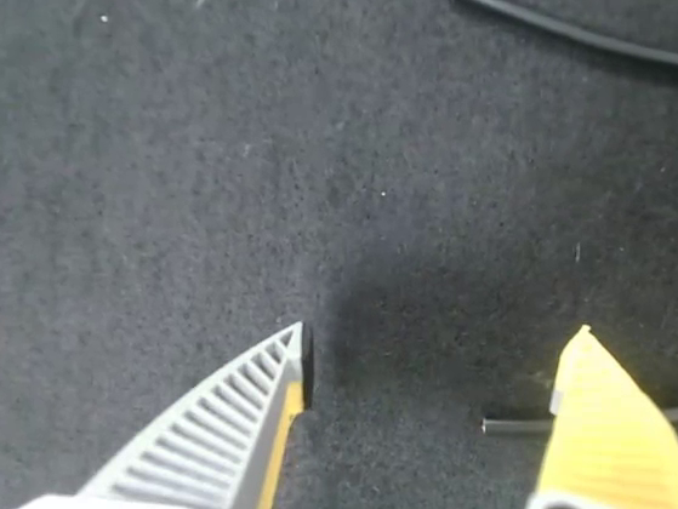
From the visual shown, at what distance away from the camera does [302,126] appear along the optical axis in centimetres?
12.7

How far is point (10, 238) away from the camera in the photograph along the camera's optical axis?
0.136 m

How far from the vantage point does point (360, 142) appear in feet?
0.416

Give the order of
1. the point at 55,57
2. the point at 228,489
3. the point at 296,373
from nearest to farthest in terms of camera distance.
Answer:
1. the point at 228,489
2. the point at 296,373
3. the point at 55,57

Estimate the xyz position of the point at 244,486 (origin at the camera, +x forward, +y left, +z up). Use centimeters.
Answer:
(8.1, 1.4, -3.4)

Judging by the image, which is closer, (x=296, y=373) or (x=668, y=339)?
(x=296, y=373)

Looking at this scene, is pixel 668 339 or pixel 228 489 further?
pixel 668 339

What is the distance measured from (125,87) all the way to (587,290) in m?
0.117

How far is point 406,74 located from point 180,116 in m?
0.053

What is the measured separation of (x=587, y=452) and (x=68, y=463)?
126 millimetres

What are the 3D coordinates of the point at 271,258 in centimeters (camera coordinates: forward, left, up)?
(13.2, 1.6, -0.1)

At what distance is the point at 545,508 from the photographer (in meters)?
0.070

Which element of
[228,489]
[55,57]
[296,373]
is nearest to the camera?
[228,489]

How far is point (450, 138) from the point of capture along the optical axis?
126 mm

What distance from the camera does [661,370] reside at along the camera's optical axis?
13.0 centimetres

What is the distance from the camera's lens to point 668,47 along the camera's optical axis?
12.0cm

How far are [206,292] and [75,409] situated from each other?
0.047 m

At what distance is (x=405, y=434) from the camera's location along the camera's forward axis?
13.6cm

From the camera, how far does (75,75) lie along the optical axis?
12.9 cm

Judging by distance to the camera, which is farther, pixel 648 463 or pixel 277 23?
pixel 277 23

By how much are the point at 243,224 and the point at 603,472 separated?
8.9 centimetres

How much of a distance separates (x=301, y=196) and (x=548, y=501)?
0.082 meters

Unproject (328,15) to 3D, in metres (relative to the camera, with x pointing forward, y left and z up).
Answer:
(0.123, 0.002, 0.053)
